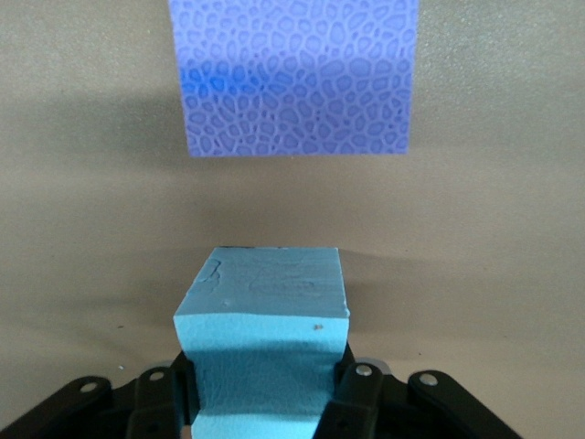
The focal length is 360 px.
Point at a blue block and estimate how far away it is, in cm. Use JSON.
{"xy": [264, 347], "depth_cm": 12.3}
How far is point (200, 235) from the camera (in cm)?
16.7
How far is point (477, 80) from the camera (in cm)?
13.4
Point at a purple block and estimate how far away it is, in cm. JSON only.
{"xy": [292, 78], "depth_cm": 12.5}
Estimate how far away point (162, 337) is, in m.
0.189
